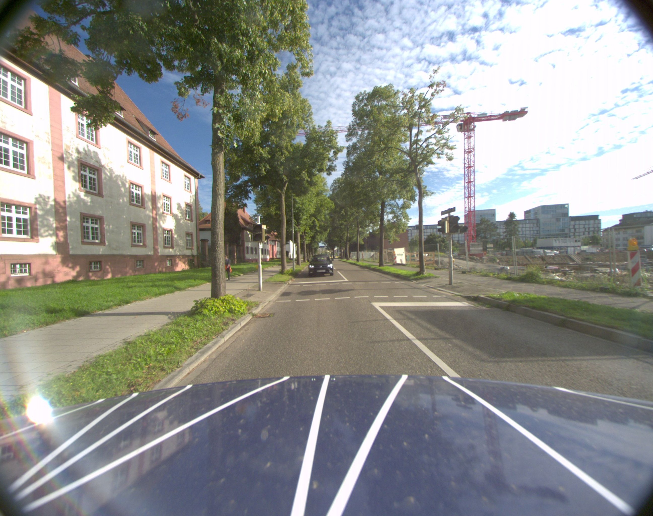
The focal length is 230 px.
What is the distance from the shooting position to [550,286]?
894 cm

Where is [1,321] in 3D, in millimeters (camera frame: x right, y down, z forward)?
(-7471, 1402, 5251)

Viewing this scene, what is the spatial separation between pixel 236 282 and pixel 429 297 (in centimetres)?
1071

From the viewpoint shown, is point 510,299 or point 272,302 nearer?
point 510,299

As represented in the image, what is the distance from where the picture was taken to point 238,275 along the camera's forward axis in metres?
17.2

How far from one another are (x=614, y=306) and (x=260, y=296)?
10885mm

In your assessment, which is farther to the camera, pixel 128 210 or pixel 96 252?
pixel 128 210

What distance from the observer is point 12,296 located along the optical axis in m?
7.92

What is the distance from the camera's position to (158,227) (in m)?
21.2

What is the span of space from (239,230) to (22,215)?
2925cm

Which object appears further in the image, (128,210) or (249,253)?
(249,253)

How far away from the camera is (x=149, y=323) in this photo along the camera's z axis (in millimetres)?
5625

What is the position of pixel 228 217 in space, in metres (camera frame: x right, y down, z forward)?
(-17.80, -7.75, 41.21)

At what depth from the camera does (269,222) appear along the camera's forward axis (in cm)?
2690

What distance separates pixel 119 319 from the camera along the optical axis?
19.6ft

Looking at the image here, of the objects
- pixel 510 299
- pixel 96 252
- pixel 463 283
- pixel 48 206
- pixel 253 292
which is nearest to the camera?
pixel 510 299

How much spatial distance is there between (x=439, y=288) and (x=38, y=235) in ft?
67.8

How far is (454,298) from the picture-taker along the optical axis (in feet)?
27.7

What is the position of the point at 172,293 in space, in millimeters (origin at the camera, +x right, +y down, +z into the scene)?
(-6434, 1376, 9515)

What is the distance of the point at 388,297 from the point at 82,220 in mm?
19079

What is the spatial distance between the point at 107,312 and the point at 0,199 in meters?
10.9

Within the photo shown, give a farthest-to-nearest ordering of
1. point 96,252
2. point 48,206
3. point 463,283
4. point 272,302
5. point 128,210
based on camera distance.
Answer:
point 128,210 → point 96,252 → point 48,206 → point 463,283 → point 272,302

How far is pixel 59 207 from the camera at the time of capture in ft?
43.1
